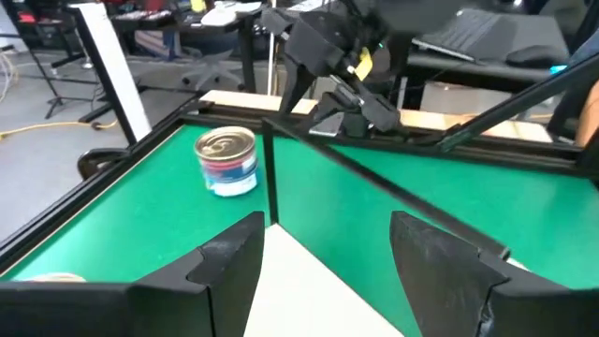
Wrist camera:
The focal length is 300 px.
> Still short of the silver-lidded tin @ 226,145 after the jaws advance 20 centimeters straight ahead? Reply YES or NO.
YES
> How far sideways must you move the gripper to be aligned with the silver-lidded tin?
About 12 centimeters left, I think.
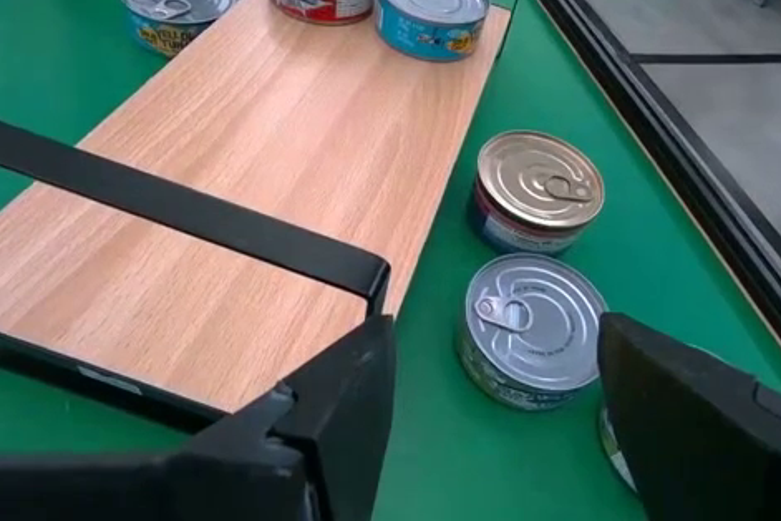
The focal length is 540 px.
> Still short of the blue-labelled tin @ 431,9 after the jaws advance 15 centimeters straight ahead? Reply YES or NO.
YES
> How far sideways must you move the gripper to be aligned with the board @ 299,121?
About 10 centimeters left, I think.
